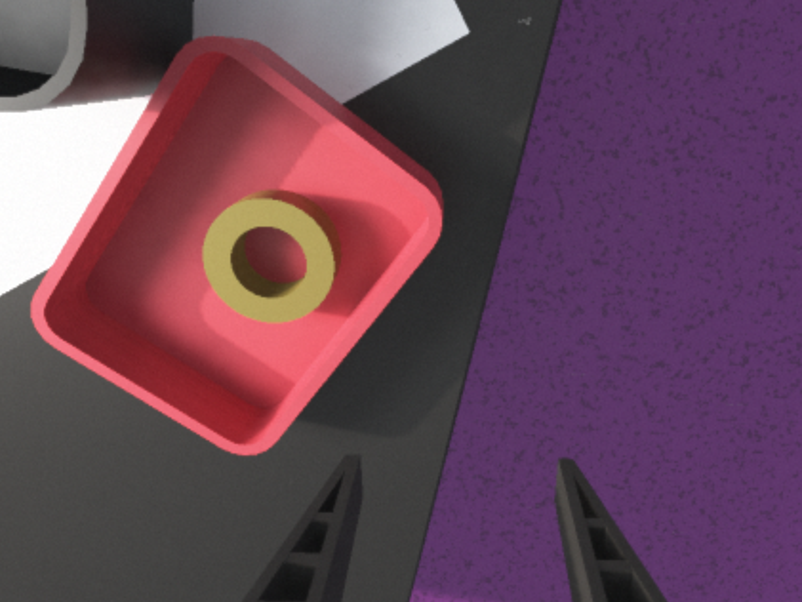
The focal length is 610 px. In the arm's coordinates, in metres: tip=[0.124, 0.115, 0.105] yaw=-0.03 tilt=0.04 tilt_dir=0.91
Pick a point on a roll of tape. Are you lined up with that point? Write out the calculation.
Roll of tape: at (250, 284)
Spot straight below the gripper: (454, 302)
Offset right in the picture ≈ -0.089 m
Offset up in the picture ≈ 0.013 m
Picture right, in the arm's axes = (cos(yaw), sin(yaw)) = (cos(-0.03), sin(-0.03)) = (1.000, -0.030)
Picture up, in the arm's axes = (-sin(yaw), cos(yaw)) = (0.030, 1.000)
Move = offset right × picture right + offset up × picture up = -0.089 × (1.000, -0.030) + 0.013 × (0.030, 1.000) = (-0.089, 0.016) m
Target = tip + move = (0.124, 0.115) + (-0.089, 0.016) = (0.035, 0.131) m
Length of the move = √((-0.089)² + 0.016²) = 0.090 m
Lined up (within 0.02 m)? 0.090 ≥ 0.02, so no
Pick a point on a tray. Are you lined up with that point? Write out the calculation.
Tray: at (160, 218)
Spot straight below the gripper: (454, 302)
Offset right in the picture ≈ -0.130 m
Offset up in the picture ≈ 0.040 m
Picture right, in the arm's axes = (cos(yaw), sin(yaw)) = (cos(-0.03), sin(-0.03)) = (1.000, -0.030)
Picture up, in the arm's axes = (-sin(yaw), cos(yaw)) = (0.030, 1.000)
Move = offset right × picture right + offset up × picture up = -0.130 × (1.000, -0.030) + 0.040 × (0.030, 1.000) = (-0.129, 0.044) m
Target = tip + move = (0.124, 0.115) + (-0.129, 0.044) = (-0.005, 0.159) m
Length of the move = √((-0.129)² + 0.044²) = 0.136 m
Lined up (within 0.02 m)? 0.136 ≥ 0.02, so no
